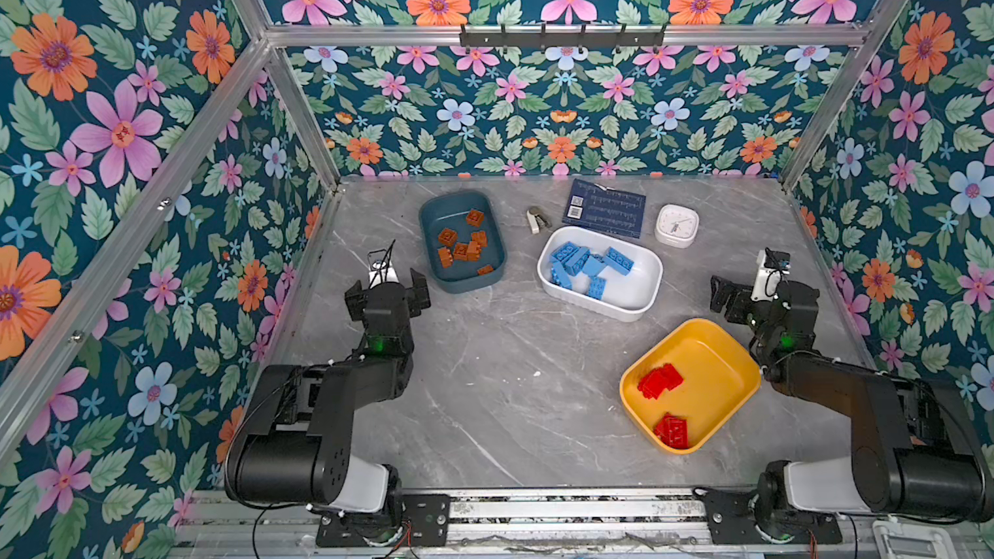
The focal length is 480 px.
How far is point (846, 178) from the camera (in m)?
1.046
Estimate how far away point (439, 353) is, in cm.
93.8
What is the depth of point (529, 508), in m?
0.778
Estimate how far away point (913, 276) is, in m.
0.873
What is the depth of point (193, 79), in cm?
78.7
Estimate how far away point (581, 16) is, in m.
0.934
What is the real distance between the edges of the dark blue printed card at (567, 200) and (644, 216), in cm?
18.8
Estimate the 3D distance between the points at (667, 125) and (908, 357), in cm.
66.3
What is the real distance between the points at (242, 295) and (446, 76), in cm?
59.8
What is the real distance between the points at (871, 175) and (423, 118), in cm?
96.6
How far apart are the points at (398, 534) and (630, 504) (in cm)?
36.6
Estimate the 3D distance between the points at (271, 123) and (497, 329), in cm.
64.7
